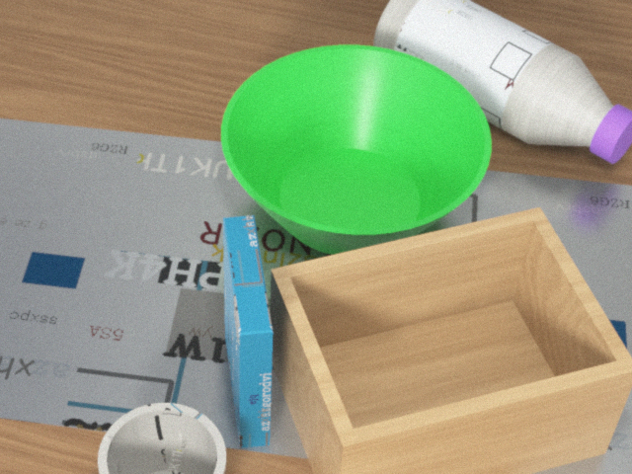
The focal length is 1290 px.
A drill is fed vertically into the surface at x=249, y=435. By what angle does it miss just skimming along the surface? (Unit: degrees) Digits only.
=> 0
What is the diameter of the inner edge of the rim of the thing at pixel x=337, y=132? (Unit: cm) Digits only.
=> 13.5
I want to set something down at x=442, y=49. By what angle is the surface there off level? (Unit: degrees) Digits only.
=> 55
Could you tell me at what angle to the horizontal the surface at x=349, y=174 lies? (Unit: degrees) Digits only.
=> 0
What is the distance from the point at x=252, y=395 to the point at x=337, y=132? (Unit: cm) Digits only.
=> 21.1
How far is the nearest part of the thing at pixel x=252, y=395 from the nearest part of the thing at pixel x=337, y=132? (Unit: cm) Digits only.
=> 3.6
